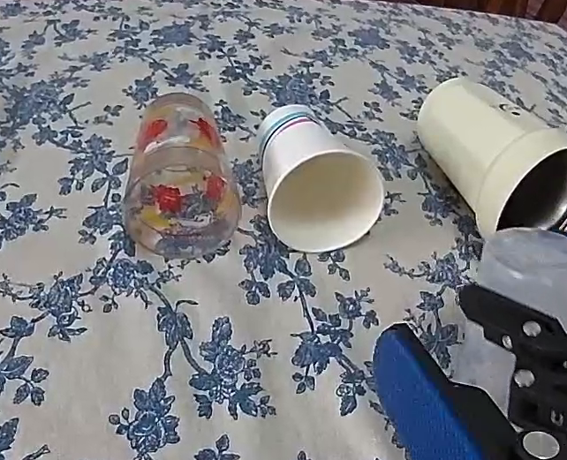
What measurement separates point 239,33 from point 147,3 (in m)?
0.147

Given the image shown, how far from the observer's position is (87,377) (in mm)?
244

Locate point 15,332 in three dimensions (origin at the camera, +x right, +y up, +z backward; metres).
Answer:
(-0.137, -0.056, -0.255)

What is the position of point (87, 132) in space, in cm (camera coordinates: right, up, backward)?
(-15.1, 7.5, -39.7)

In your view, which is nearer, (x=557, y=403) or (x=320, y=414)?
(x=557, y=403)

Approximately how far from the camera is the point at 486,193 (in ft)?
1.053

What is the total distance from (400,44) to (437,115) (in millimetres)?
271

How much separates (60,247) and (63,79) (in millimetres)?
224

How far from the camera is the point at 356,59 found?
0.562m

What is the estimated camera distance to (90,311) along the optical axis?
0.274m

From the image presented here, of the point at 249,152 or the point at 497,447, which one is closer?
the point at 497,447

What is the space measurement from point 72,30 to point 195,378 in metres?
0.454

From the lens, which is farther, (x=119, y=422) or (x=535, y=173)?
(x=535, y=173)

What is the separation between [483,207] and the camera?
0.323 metres

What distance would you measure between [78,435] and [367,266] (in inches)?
7.59

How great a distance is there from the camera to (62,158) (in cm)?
37.0

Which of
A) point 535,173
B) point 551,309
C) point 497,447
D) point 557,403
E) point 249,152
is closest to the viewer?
point 497,447

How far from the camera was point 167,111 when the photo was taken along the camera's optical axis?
12.95 inches

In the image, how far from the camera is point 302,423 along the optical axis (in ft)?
0.807

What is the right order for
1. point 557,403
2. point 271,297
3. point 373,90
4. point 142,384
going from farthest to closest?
point 373,90 > point 271,297 > point 142,384 > point 557,403

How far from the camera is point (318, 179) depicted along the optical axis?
310 millimetres

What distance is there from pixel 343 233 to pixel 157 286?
117 mm

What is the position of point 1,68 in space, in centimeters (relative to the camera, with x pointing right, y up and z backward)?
(-26.9, 15.6, -45.6)
